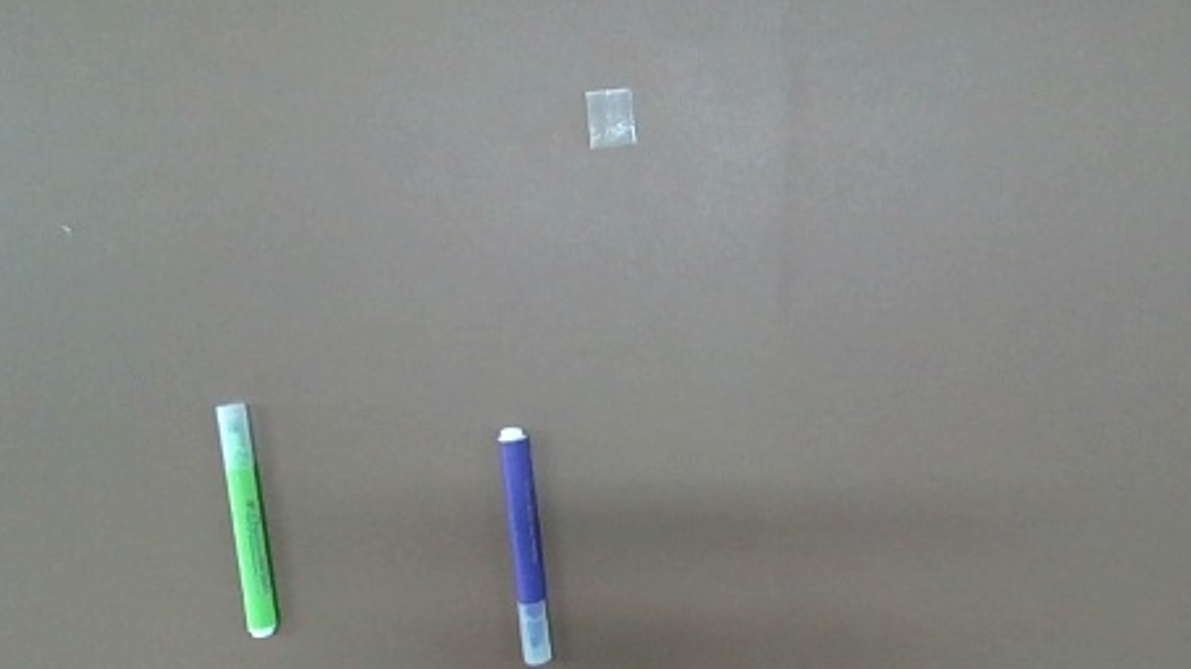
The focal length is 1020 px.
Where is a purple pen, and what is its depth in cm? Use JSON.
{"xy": [515, 447], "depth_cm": 55.3}
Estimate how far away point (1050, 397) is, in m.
0.547
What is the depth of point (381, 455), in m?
0.564
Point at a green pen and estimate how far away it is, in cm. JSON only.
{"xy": [229, 418], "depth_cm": 55.6}
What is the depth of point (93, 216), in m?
0.551
